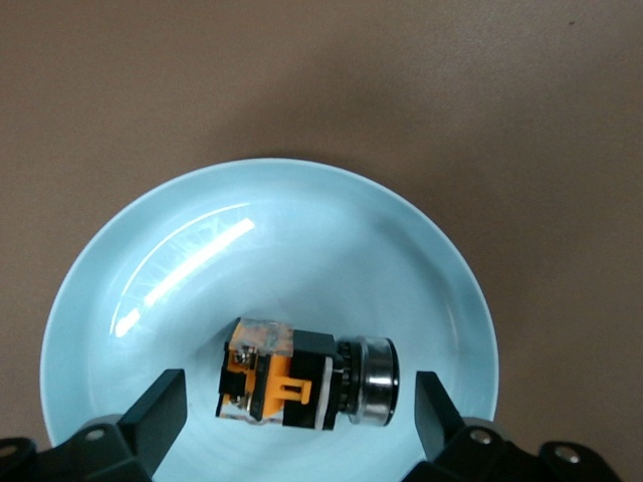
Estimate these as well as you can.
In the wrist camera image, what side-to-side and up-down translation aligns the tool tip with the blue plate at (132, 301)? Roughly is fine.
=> 0.07 metres to the left and 0.04 metres up
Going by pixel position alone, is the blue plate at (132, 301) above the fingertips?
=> yes
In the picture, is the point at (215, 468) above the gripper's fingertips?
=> no
